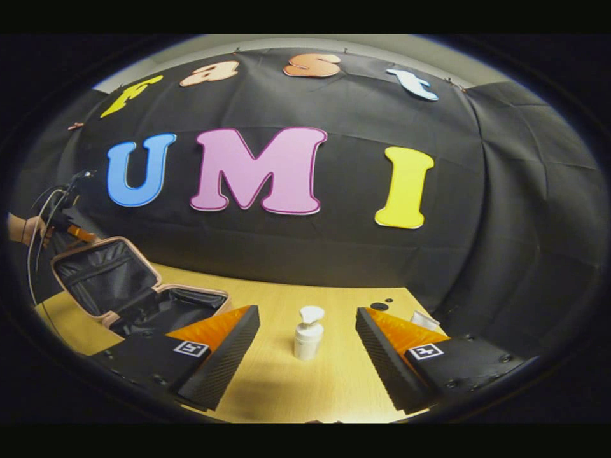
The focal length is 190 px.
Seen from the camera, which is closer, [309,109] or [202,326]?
[202,326]

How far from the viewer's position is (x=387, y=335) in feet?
0.29

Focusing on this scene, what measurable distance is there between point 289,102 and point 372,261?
0.58 m

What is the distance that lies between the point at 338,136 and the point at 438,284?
0.67 meters

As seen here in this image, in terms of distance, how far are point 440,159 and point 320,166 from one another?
38.2 centimetres

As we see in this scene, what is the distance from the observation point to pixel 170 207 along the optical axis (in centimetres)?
52.2

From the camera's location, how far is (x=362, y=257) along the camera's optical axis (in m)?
0.54

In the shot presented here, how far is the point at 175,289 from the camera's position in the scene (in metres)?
0.43

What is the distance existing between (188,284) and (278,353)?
43.3 cm

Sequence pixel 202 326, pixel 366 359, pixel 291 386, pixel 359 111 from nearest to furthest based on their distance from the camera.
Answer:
pixel 202 326, pixel 291 386, pixel 366 359, pixel 359 111

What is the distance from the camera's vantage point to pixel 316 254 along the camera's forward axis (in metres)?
0.55

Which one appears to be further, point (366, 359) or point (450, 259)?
point (450, 259)

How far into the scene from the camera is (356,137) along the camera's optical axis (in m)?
0.43

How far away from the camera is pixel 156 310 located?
33.5cm

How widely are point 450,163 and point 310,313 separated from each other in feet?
2.07

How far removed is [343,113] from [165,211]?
65.6cm

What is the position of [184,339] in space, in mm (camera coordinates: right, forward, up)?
(-68, 71, -67)

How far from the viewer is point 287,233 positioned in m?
0.53

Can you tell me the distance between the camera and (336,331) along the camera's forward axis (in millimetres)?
386

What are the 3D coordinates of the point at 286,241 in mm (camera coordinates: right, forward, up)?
(-54, 535, -39)

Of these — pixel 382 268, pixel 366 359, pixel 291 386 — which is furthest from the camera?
pixel 382 268

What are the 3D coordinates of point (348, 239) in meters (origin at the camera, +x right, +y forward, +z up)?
(0.118, 0.525, -0.032)

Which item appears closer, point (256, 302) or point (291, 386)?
point (291, 386)
